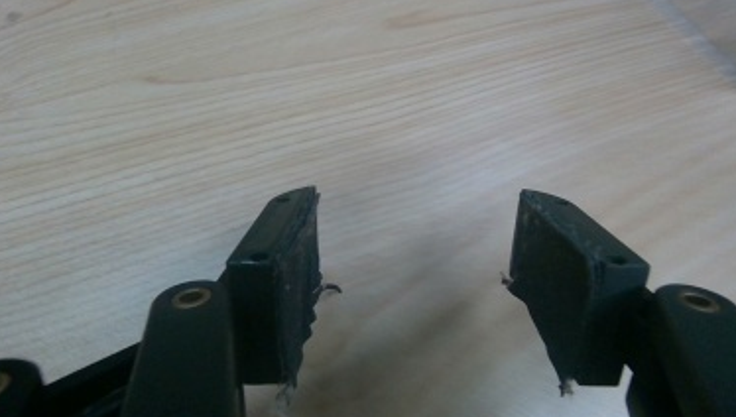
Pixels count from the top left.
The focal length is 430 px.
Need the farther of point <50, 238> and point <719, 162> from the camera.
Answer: Point <719, 162>
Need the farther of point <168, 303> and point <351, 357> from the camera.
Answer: Point <351, 357>
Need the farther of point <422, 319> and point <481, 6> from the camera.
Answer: Point <481, 6>
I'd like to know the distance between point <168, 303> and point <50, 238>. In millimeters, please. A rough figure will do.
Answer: Around 74 mm
